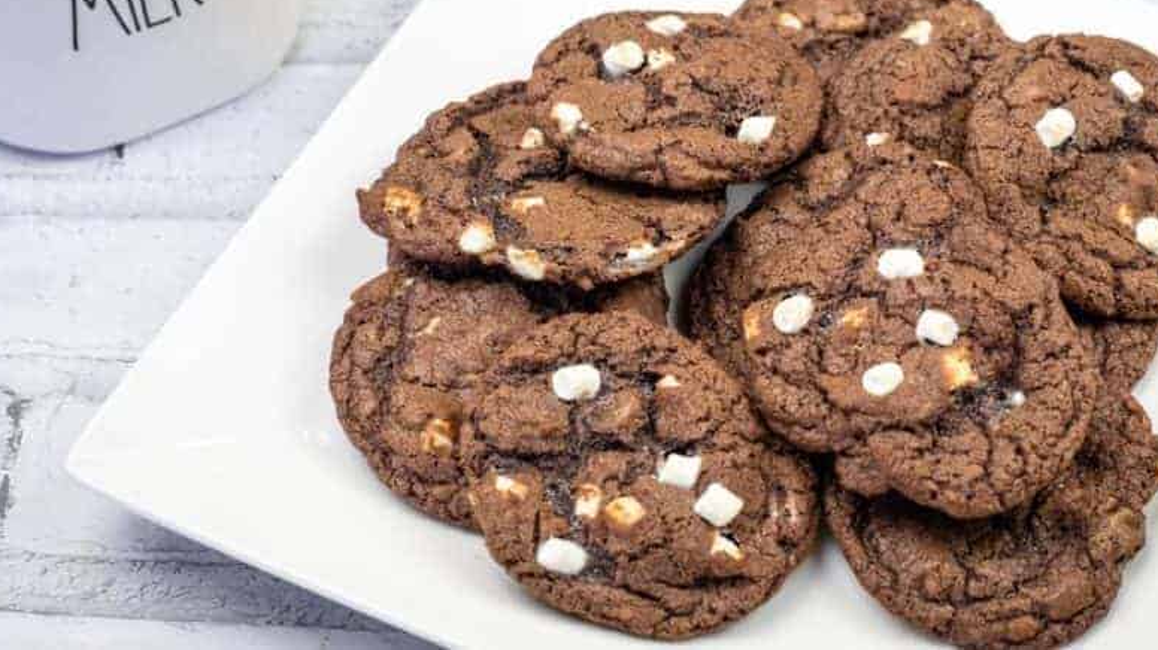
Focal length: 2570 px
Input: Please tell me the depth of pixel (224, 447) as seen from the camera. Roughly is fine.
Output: 464 mm
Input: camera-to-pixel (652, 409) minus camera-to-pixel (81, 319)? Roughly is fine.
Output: -76 mm
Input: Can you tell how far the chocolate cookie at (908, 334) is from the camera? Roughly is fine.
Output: 456 mm
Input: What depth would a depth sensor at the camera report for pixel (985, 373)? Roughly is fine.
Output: 451 mm
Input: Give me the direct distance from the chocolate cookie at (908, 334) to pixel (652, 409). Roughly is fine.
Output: 47 mm
